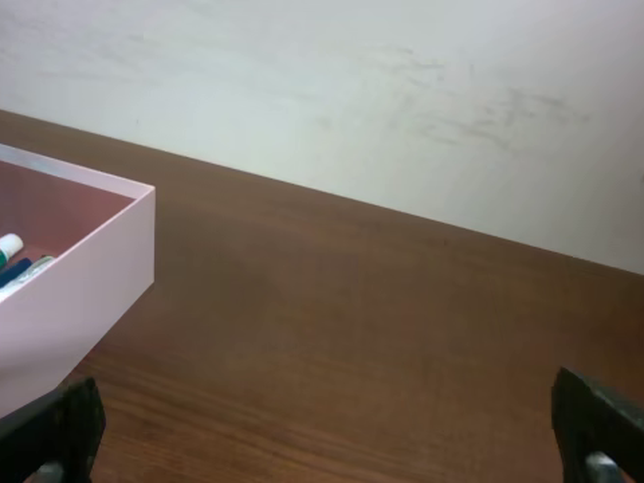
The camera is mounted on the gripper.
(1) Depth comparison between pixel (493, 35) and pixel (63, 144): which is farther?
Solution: pixel (63, 144)
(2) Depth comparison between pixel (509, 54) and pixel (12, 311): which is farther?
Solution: pixel (509, 54)
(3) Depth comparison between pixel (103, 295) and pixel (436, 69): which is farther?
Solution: pixel (436, 69)
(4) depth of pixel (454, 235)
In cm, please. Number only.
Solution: 59.6
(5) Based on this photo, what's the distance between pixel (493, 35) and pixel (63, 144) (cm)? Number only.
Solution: 56.5
